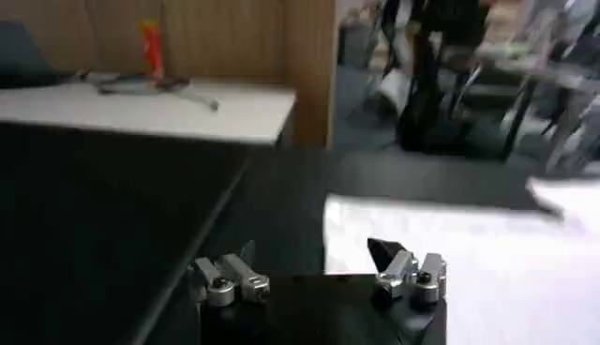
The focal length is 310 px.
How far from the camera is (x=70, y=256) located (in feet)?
1.25

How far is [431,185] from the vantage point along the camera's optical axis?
565 millimetres

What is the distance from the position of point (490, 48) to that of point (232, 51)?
188.8 centimetres

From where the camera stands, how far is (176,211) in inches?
18.54

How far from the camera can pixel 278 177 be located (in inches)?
22.59

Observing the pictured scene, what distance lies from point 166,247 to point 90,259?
0.09 meters

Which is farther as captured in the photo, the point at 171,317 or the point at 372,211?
the point at 372,211

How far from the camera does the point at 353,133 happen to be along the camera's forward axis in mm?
3093

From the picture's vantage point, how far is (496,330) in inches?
11.96

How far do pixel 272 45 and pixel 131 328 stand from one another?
51.09 inches

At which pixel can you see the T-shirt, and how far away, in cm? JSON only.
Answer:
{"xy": [469, 262], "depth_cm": 39.0}

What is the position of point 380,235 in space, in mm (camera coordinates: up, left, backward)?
(-89, -116, -435)

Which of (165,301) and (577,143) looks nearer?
(165,301)

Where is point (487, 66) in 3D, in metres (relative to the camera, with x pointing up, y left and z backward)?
(0.698, -1.243, -2.010)

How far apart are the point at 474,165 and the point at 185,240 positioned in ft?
1.88

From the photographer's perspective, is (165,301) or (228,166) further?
(228,166)

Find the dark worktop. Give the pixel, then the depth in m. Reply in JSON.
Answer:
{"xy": [112, 216], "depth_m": 0.455}

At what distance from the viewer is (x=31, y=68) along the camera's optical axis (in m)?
1.04

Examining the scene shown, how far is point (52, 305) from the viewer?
0.32 m
